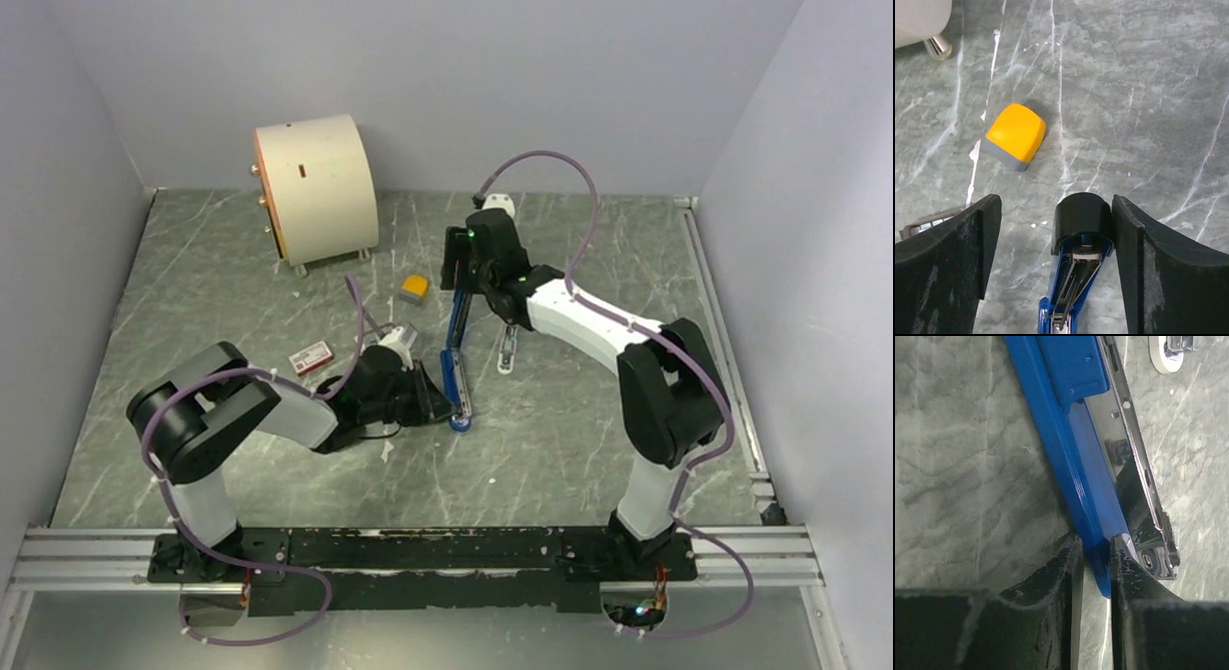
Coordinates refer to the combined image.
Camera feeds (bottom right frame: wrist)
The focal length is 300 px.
> So how far away from us is the stapler at pixel (1075, 427) in this picture? Reply in plain English.
Somewhere near 12.8 centimeters.
> So how far away from us is the spot at (1006, 401) in this picture? Reply in plain English.
Somewhere near 12.4 centimeters.
> So how far away from us is the spot at (1070, 588) in this picture? Reply in plain English.
Somewhere near 8.2 centimeters.
> So how far away from us is the spot at (917, 461) in this picture? Reply in plain English.
Somewhere near 10.8 centimeters.
> So how far away from us is the spot at (1016, 532) in this picture? Reply in plain English.
Somewhere near 13.3 centimeters.
